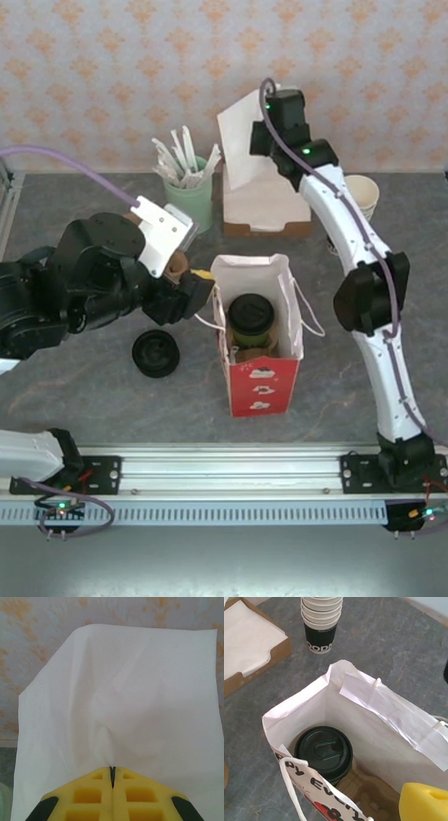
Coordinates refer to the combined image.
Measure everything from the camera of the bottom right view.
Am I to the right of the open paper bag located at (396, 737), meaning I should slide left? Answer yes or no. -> No
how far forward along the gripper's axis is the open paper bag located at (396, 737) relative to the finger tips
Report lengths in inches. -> 8 inches
